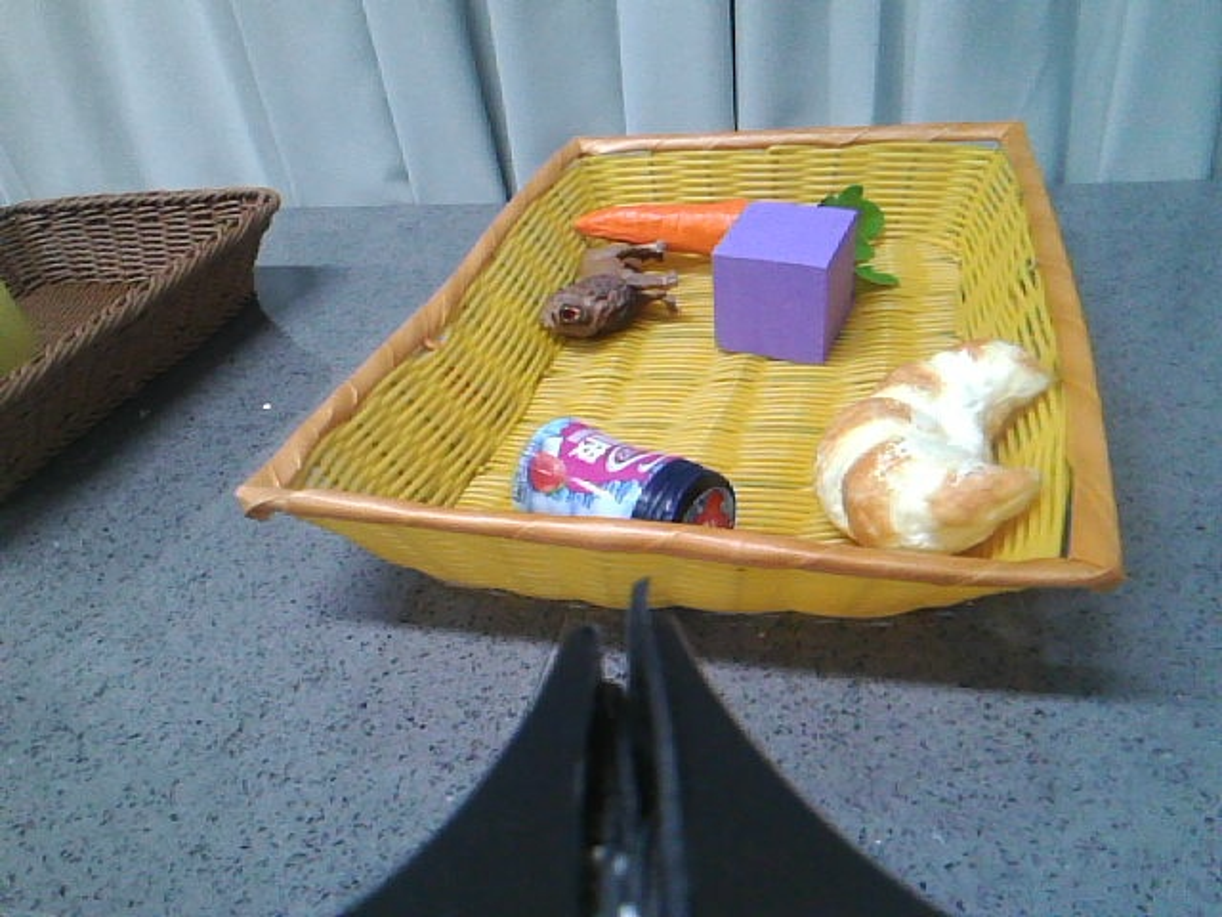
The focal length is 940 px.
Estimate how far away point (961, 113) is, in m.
0.686
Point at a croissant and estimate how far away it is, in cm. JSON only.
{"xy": [909, 476], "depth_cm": 32.2}
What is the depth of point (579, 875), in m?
0.066
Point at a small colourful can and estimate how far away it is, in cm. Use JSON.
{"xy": [575, 472], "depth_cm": 35.6}
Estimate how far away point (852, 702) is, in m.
0.315
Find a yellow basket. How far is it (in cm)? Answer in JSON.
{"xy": [401, 467], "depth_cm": 40.6}
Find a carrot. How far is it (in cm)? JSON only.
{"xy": [690, 228], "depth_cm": 56.3}
